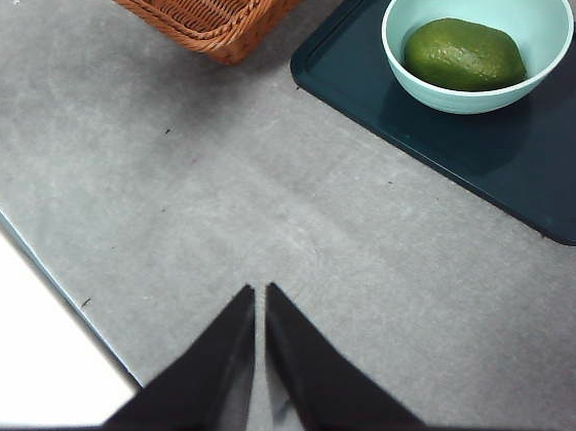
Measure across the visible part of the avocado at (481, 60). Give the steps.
Physical span ≈ 8.1 cm
Opposite edges: (405, 43), (524, 70)
Apparent span = √((524 - 405)² + (70 - 43)²) = 122 px
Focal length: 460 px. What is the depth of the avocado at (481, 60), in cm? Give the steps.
Depth = focal length × physical span / apparent span = 460 × 8.1 / 122 = 30.5 cm
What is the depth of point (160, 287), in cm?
35.3
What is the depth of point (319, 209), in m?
0.349
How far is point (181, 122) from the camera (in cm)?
41.9
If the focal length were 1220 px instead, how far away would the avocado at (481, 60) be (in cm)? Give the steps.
Depth = focal length × physical span / apparent span = 1220 × 8.1 / 122 = 81.0 cm
